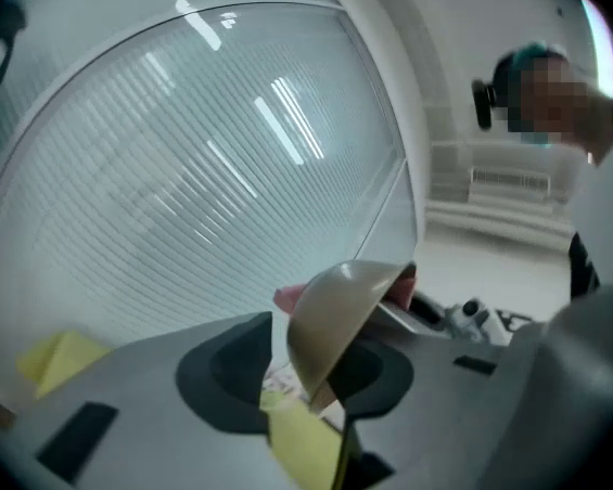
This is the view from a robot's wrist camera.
- Of the surface at (429,118) and the surface at (194,276), which is a longer way from the camera? Reply in plain English.
- Farther: the surface at (429,118)
- I'd like to know which is nearer the camera: the surface at (213,129) or the surface at (364,153). Reply in plain English.
- The surface at (213,129), I think.
- The surface at (391,250) — depth? Round it. Reply in plain English.
- Maybe 114 centimeters.
- How far are the surface at (364,153) and the surface at (213,129) from each other? Round it. Reply in plain English.
- About 66 centimeters.
- Please report the distance between the lens and the surface at (211,308). Round it. Reply in plain English.
- Approximately 39 centimeters.
